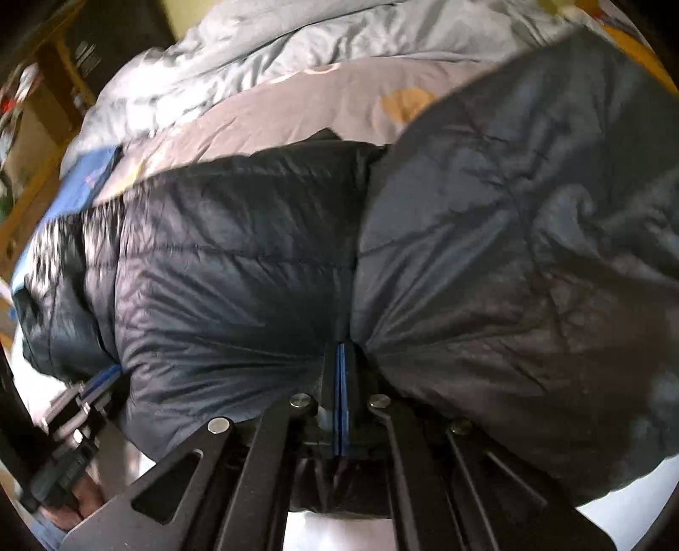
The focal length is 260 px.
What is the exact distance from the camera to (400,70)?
0.306 metres

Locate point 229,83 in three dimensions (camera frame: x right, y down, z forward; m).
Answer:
(-0.234, -0.430, 0.401)

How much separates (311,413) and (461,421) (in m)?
0.047

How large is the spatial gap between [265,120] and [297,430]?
0.394 m

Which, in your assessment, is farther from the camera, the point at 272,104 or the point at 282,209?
the point at 272,104

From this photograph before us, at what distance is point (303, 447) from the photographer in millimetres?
65

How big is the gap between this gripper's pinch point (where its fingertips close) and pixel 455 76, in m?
0.424

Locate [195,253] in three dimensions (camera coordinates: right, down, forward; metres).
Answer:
(-0.073, -0.015, 0.119)

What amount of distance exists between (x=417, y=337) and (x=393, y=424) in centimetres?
4.3

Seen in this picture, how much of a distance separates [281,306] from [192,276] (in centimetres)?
5.0

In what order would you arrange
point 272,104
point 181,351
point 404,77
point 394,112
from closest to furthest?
1. point 181,351
2. point 394,112
3. point 404,77
4. point 272,104

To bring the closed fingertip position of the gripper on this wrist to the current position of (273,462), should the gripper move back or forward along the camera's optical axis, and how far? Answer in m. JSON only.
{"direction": "back", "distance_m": 0.079}

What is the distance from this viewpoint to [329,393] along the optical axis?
0.080 metres

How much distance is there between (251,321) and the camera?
0.380 ft

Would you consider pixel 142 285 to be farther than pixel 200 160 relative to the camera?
No

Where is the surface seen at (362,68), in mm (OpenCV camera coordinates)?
(41, -368, 333)

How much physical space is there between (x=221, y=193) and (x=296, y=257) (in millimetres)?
57

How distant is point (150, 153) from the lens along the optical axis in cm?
43.2

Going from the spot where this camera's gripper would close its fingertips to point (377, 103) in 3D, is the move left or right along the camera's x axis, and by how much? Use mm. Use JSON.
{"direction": "right", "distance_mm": 46}

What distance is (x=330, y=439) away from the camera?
0.066m

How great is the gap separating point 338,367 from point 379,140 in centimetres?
20.3

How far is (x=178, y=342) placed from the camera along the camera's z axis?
116mm

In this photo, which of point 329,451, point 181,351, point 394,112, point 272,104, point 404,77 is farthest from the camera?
point 272,104

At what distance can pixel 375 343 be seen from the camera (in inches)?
4.27

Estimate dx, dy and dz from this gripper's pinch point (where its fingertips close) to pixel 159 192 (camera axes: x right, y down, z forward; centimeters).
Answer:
(-11.4, -9.4, 0.0)

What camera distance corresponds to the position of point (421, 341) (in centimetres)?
9.9

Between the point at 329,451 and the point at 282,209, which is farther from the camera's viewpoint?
the point at 282,209
